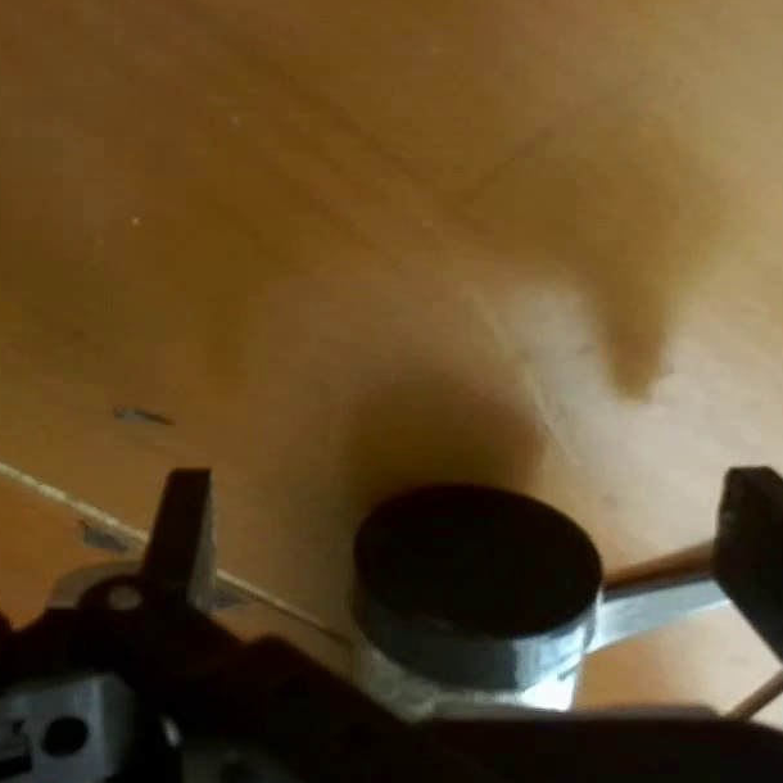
in this photo, which way does the thin metallic handle have to slide to end up at the cap @ (478, 585): right or left?
Answer:
left
Is the cap @ (478, 585) narrower than 2 centimetres or not? (Y/N)
Answer:
N
